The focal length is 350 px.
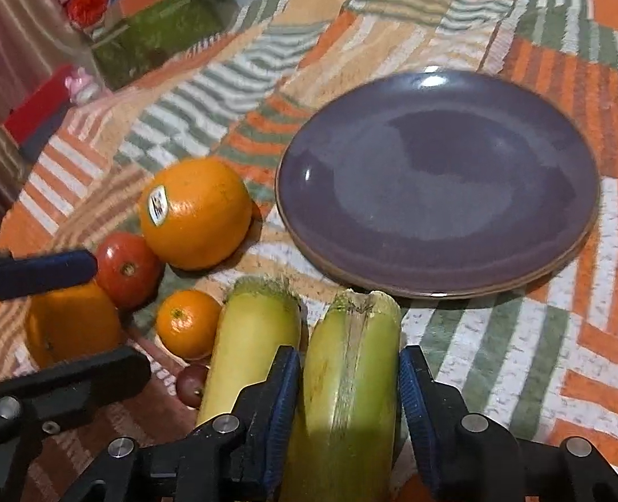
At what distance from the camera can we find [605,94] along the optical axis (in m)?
0.209

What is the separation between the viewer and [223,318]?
145 millimetres

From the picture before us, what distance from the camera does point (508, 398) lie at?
0.113m

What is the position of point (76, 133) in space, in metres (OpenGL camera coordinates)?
(-0.268, 0.135, -0.323)

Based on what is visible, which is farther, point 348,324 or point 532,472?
point 348,324

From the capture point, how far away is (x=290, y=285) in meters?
0.176

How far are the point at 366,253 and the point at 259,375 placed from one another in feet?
0.263

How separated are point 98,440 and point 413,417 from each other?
0.158m

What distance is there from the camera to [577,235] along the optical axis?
0.131 metres

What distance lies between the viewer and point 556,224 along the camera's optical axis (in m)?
0.143

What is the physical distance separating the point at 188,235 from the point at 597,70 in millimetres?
376

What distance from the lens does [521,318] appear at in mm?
130

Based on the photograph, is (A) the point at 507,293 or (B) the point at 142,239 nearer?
(A) the point at 507,293

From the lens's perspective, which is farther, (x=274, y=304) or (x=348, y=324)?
(x=274, y=304)

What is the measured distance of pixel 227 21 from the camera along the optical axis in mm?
1411

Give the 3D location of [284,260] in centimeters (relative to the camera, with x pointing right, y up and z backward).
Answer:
(-1.3, -0.5, -18.9)

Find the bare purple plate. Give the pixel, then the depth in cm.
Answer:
(439, 179), 19.1 cm

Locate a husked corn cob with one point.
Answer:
(341,408)

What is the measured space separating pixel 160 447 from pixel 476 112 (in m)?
0.249
